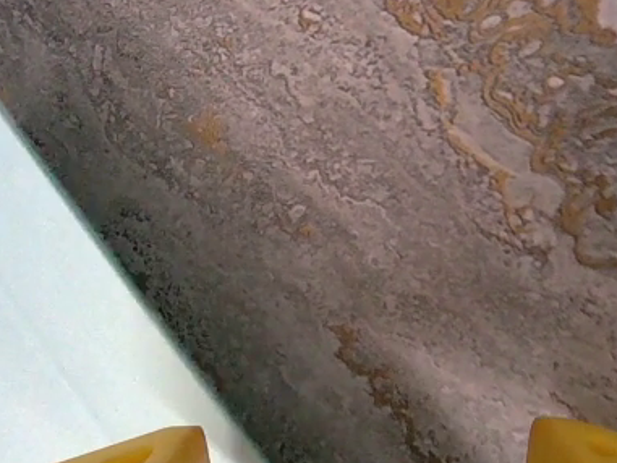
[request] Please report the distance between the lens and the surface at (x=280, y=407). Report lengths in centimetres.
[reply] Its depth is about 12.5 cm.
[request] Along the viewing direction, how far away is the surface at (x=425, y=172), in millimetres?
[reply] It's 105 mm away.
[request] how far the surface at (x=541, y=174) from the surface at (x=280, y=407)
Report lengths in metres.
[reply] About 0.066 m, straight-line.
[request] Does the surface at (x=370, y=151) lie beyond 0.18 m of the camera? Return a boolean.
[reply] false
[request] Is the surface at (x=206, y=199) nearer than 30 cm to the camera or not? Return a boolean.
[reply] true
